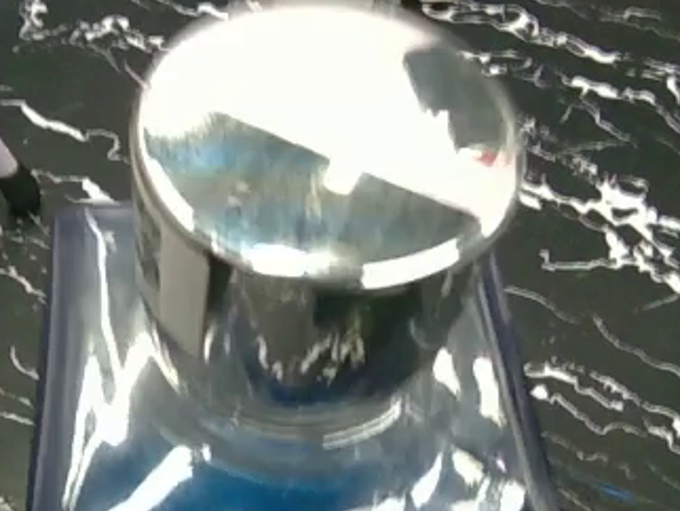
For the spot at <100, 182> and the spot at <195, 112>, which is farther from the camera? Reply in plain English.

Looks like the spot at <100, 182>.

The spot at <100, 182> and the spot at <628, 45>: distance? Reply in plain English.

Estimated: 36.9 centimeters.

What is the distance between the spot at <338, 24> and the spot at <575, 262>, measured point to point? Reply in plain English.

About 41.8 centimeters.

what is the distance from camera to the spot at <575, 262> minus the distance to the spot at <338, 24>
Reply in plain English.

I'd say 39.8 centimeters.

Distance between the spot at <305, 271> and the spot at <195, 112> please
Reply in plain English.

Close to 1.9 centimeters.

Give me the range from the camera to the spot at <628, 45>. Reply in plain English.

I'd estimate 60.5 centimeters.

